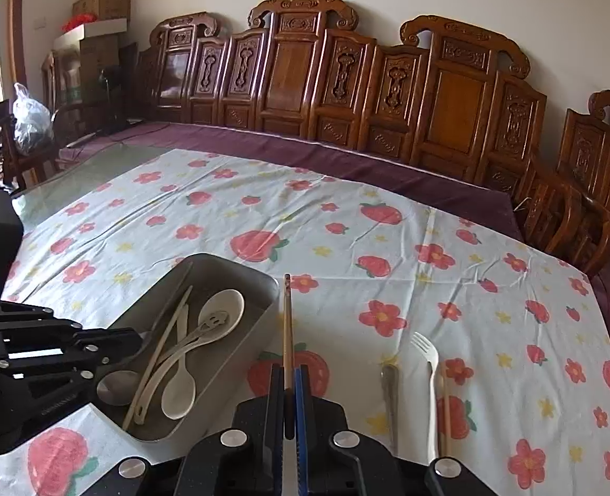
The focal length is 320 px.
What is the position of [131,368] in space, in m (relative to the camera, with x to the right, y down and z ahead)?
(-0.176, 0.117, 0.277)

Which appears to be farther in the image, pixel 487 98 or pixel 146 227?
pixel 487 98

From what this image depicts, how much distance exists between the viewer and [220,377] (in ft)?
0.777

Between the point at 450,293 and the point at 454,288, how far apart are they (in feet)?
0.049

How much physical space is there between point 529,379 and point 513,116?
3.530 feet

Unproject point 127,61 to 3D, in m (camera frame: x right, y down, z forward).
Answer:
(-1.084, -1.239, 1.586)

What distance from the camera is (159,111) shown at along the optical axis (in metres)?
1.620

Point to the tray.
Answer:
[241,340]

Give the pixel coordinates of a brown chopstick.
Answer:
[288, 330]

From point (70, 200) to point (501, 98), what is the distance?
4.586 ft

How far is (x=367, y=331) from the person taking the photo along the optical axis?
350mm

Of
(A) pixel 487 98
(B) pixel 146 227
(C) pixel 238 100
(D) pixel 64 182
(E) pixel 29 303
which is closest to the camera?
(E) pixel 29 303

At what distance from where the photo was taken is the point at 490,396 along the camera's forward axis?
0.930 feet

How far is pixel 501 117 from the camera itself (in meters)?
0.994

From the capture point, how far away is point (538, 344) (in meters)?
0.349

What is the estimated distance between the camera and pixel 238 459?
67 mm

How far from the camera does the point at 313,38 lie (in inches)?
46.76

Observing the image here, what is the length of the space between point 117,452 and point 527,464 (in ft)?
1.302

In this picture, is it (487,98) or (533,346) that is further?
(487,98)
